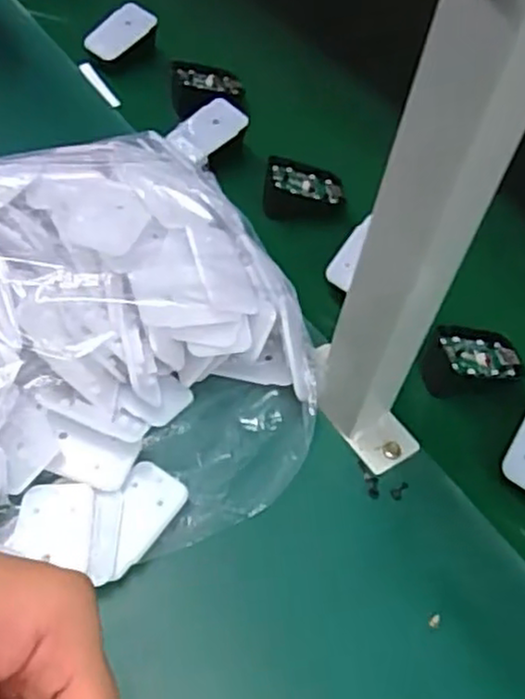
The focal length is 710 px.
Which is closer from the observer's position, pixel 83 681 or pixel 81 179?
pixel 83 681

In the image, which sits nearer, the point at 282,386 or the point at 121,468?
the point at 121,468

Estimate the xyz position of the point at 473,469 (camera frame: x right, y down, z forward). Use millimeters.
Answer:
(141, 80, 485)

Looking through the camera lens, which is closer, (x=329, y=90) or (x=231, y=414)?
(x=231, y=414)

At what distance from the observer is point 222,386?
483 mm

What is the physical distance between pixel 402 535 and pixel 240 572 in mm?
102

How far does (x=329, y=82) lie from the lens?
3.224ft

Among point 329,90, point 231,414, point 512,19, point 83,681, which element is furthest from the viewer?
point 329,90

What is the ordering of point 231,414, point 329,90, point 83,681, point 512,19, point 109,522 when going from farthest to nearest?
point 329,90 > point 231,414 > point 109,522 > point 512,19 > point 83,681

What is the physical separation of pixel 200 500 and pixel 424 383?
0.582ft

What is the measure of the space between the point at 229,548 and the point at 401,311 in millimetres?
174

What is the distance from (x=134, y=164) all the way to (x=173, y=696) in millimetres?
341

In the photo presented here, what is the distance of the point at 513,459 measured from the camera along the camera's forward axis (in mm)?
463

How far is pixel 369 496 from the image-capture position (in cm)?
45.4

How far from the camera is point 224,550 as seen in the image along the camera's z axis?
42.7cm

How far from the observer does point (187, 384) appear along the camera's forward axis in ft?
1.566

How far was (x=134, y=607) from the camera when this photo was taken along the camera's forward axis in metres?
0.396

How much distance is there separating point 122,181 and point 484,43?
11.51 inches

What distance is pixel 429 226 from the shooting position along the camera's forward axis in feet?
1.069

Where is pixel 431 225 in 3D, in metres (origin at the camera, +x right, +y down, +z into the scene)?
(0.076, -0.056, 0.323)

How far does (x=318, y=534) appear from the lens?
0.440 m

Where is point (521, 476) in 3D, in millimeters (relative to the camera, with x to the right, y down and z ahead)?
(164, 80, 458)

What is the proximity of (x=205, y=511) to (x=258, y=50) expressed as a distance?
30.11 inches
